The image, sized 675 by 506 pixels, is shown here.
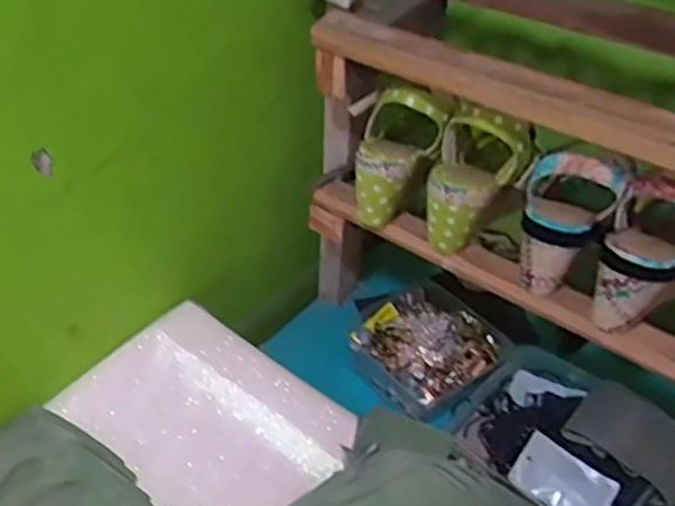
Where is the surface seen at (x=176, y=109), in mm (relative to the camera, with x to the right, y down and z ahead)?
(-179, -153, 743)

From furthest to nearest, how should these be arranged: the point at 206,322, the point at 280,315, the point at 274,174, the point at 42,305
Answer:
the point at 280,315 > the point at 274,174 > the point at 206,322 > the point at 42,305

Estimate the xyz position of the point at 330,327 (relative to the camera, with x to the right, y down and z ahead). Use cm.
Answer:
(-1.7, 11.4, 103.6)

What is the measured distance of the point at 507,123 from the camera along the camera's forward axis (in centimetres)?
67.1

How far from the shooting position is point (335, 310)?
1.058 m

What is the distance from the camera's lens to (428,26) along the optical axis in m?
0.821

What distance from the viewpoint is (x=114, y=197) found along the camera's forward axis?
0.703m

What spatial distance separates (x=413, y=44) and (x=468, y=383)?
0.412 metres

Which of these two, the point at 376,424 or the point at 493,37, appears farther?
the point at 493,37

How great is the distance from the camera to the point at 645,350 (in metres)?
0.667

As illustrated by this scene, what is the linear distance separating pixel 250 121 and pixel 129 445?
15.78 inches

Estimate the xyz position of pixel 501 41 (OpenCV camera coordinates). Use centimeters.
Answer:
(19.8, -26.4, 96.8)

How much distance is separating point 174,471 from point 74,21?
0.423m

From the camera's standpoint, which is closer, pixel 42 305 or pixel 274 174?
pixel 42 305

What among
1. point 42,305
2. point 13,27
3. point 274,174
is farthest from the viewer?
point 274,174

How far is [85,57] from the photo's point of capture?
2.011ft

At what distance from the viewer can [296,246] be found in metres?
0.979

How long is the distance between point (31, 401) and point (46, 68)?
340 mm

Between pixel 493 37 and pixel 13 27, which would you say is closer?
pixel 13 27

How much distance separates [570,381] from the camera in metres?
0.891

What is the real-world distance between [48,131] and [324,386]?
1.712 ft

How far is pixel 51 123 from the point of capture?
59.5 cm

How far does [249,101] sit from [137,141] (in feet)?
0.511
